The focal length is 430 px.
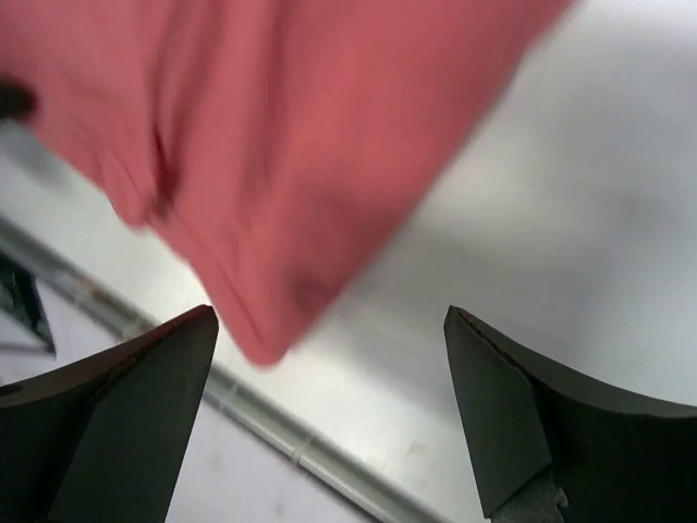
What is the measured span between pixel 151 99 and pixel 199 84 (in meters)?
0.032

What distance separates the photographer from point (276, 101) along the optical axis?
0.163 meters

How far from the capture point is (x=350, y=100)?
0.149 meters

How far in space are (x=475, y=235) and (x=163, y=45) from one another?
14.9cm

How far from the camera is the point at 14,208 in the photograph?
0.316 m

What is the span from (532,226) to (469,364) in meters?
0.051

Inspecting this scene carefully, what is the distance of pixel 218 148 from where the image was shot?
0.188 meters

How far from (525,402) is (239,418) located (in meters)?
0.251

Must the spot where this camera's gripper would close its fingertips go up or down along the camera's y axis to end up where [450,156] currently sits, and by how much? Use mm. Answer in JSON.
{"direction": "up", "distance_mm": 54}

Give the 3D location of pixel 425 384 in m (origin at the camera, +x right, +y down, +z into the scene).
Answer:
(0.035, 0.054, 0.197)

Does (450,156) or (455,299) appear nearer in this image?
(450,156)

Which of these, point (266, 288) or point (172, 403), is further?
point (266, 288)

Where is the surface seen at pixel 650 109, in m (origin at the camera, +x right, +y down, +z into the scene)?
(0.079, -0.041, 0.110)

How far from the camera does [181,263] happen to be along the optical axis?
24.5cm

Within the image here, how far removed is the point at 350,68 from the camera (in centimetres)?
14.3

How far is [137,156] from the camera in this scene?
211 mm

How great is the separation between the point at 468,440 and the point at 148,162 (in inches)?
7.30

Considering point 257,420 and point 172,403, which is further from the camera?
point 257,420

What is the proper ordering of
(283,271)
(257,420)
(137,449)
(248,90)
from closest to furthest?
(137,449) < (248,90) < (283,271) < (257,420)

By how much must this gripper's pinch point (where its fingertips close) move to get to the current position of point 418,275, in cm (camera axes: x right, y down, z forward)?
(3.4, -1.4, 2.0)

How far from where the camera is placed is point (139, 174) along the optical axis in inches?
8.48

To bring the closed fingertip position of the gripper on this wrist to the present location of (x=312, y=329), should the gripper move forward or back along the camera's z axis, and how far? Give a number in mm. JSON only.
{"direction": "forward", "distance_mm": 66}

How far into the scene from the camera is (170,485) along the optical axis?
0.364 ft

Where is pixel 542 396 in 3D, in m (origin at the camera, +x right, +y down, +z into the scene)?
(0.035, 0.023, 0.077)

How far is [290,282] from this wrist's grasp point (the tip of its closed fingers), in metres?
0.056

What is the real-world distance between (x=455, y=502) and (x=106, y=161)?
0.265m

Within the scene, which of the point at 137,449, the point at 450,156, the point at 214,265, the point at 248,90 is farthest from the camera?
the point at 214,265
